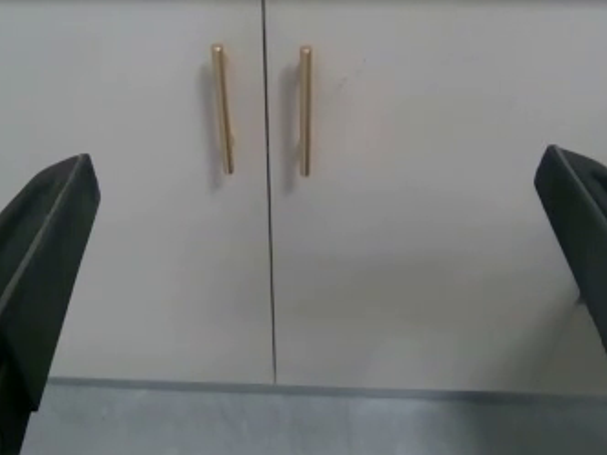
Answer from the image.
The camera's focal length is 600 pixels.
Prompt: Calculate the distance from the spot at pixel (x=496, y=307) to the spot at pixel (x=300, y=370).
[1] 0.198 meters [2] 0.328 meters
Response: 2

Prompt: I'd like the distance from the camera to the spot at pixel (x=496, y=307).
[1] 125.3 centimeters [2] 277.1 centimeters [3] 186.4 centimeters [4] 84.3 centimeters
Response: 4

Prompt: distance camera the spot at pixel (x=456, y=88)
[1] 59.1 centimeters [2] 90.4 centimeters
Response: 1

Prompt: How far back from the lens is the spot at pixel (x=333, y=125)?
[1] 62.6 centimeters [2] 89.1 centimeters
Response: 1

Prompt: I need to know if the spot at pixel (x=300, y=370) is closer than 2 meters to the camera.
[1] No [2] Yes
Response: 2

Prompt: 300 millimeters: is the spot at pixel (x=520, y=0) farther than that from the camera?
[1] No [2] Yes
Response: 2

